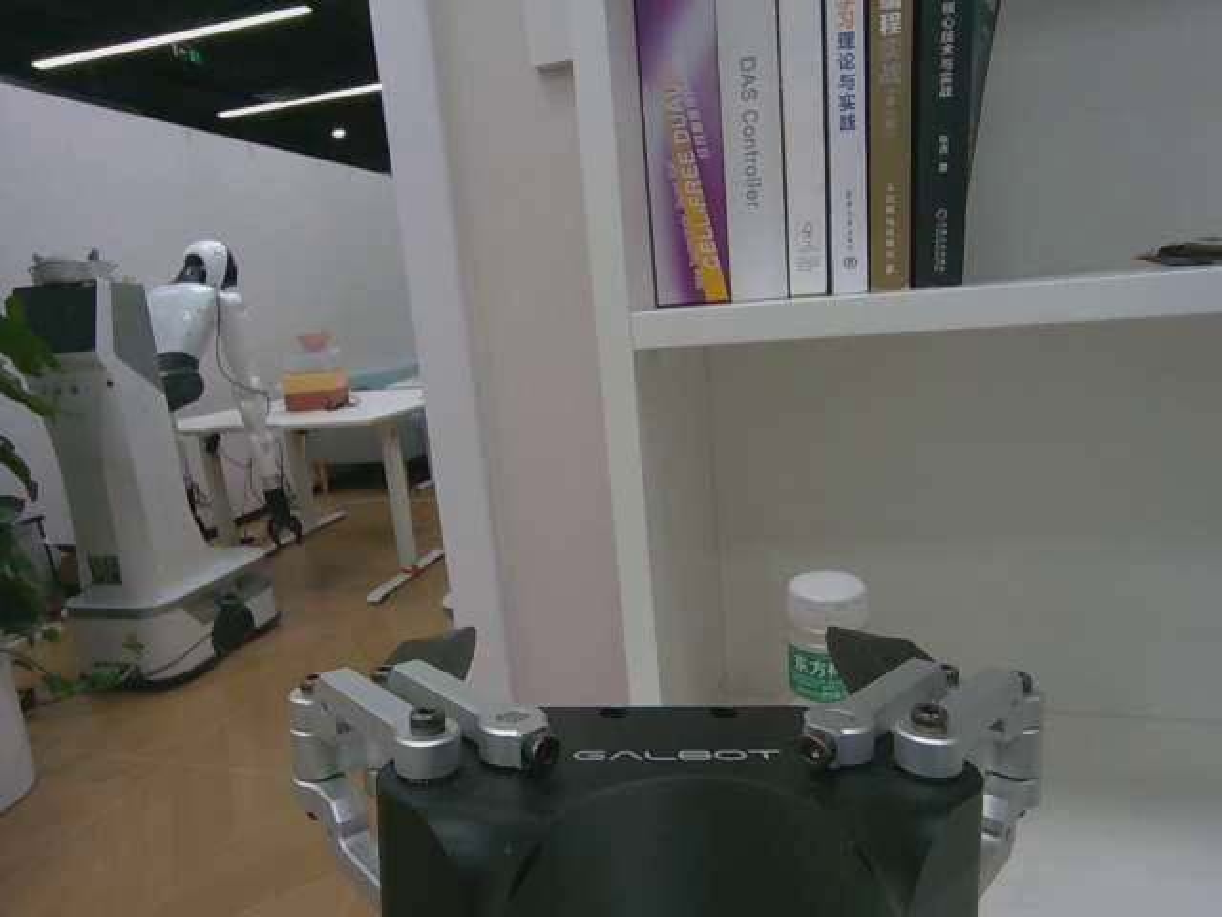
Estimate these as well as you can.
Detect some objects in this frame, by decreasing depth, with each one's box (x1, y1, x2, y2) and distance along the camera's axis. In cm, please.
white table: [178, 388, 443, 604]; 295.1 cm
small black object: [212, 594, 256, 657]; 253.1 cm
white humanoid robot: [15, 243, 300, 682]; 227.3 cm
purple book: [636, 0, 731, 306]; 38.9 cm
white book: [825, 0, 869, 294]; 38.6 cm
white book: [716, 0, 789, 302]; 37.8 cm
brown book: [869, 0, 915, 290]; 37.6 cm
white pill bottle: [787, 571, 869, 705]; 36.9 cm
white book: [779, 0, 829, 296]; 36.8 cm
black book: [913, 0, 999, 287]; 35.1 cm

